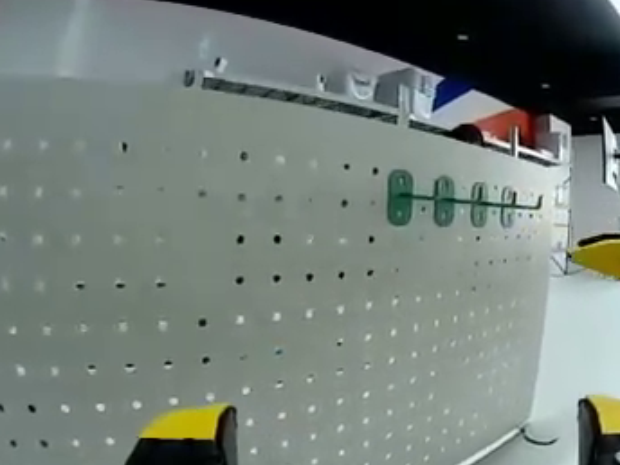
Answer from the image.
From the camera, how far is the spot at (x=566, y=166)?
It's roughly 4123 millimetres from the lens.
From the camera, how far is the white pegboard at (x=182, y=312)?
It's roughly 226 millimetres from the lens.
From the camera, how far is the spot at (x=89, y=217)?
It's roughly 196 millimetres from the lens.
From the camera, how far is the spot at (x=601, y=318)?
It's roughly 910 millimetres from the lens.
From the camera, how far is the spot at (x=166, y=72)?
It's roughly 2418 millimetres from the lens.
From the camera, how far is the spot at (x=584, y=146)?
It's roughly 4239 millimetres from the lens.
